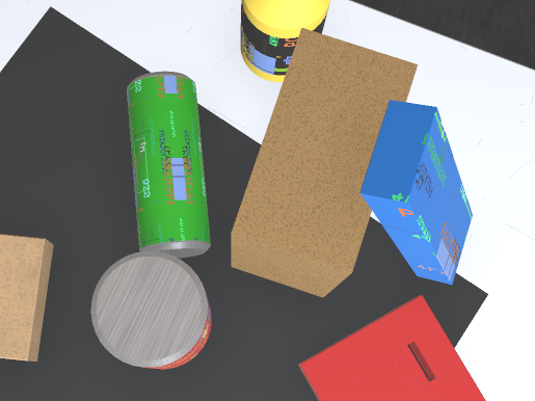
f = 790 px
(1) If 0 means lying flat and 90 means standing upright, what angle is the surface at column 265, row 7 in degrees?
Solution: 57
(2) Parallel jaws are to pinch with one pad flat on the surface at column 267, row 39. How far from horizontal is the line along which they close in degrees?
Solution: 0
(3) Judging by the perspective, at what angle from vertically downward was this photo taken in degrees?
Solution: 13
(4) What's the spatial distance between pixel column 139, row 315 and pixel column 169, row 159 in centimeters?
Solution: 13.1
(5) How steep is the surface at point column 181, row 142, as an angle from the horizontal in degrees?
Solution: 28
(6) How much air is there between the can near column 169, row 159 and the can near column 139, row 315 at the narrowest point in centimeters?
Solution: 0.9
